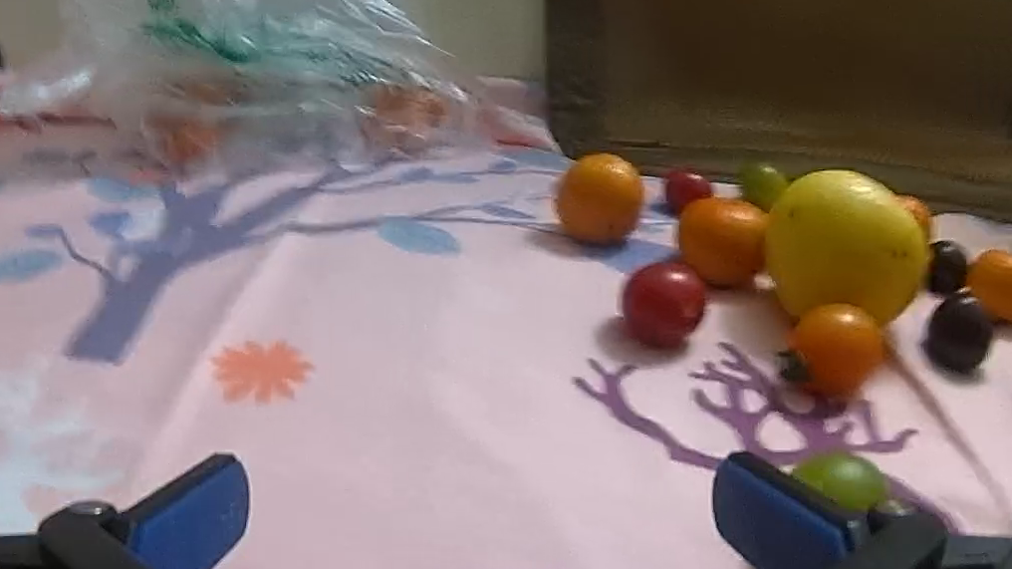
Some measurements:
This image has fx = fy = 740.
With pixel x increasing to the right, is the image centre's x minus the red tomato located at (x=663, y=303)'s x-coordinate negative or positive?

negative

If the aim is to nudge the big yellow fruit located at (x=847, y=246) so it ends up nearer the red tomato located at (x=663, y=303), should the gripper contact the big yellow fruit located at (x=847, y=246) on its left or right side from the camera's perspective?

right

